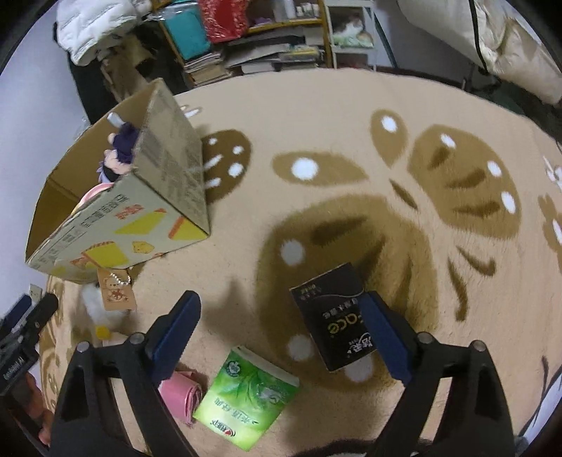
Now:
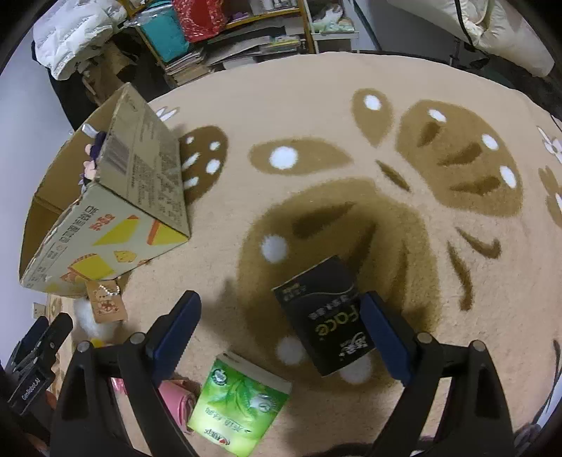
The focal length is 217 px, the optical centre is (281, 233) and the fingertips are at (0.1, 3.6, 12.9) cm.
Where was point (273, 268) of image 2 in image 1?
[290, 270]
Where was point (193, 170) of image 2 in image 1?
[215, 171]
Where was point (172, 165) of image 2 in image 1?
[196, 164]
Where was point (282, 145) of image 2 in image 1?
[304, 156]
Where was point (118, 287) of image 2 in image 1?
[130, 277]
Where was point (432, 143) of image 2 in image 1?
[441, 167]
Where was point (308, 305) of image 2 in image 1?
[322, 305]
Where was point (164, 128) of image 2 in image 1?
[190, 127]
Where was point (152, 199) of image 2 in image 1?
[179, 195]
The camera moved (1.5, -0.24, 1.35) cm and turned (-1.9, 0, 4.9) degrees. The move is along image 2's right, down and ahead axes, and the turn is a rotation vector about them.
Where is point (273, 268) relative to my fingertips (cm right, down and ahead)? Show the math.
In image 1: (290, 270)
Lens distortion: small
With the camera's turn undone = (290, 270) rotated by (1.9, 0, -4.9) degrees = (293, 262)
Disparity in x = 293 - 273 = 20 px
Pixels from centre = 293 - 281 = 12 px
Depth = (focal length × move right - pixels from centre × move ahead) / disparity = (217 × 1.5 - 12 × 1.35) / 20 = (325.5 - 16.2) / 20 = 309.3 / 20 = 15.5 cm
Right of the camera = (x - centre x) × depth / focal length = (273 - 281) × 15.5 / 217 = -0.6 cm
Down from the camera = (y - centre y) × depth / focal length = (268 - 233) × 15.5 / 217 = 2.5 cm
From the fingertips = (right, down, depth) - fingertips = (-0.6, 2.5, 15.5) - (0.1, 3.6, 12.9) = (-0.7, -1.1, 2.6) cm
Would the fingertips close on that exact spot? no
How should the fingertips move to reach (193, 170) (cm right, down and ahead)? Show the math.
In image 1: (215, 171)
Lens distortion: too large to triangulate
Depth by eye ≈ 21.5 cm
Right of the camera ≈ -9.6 cm
Down from the camera ≈ -6.8 cm
From the fingertips = (right, down, depth) - fingertips = (-9.6, -6.8, 21.5) - (0.1, 3.6, 12.9) = (-9.7, -10.4, 8.6) cm
Would the fingertips close on that exact spot? no
